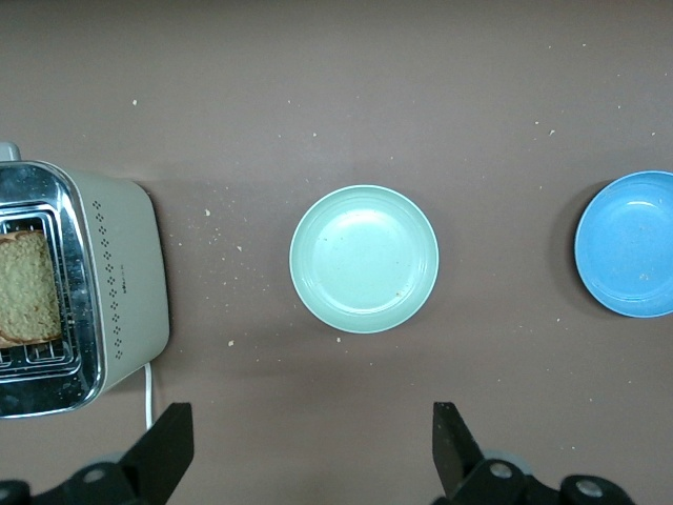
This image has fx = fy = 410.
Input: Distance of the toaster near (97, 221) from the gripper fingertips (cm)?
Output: 35.3cm
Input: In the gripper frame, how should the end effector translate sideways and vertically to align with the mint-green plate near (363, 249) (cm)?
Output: 4.2cm right, then 3.7cm up
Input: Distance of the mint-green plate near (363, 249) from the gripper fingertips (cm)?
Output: 40.4cm
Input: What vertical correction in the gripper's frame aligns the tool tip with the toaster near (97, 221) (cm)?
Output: 7.6cm up
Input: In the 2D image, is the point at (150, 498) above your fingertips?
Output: no
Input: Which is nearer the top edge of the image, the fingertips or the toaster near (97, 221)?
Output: the toaster near (97, 221)
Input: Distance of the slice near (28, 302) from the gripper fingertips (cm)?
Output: 35.2cm
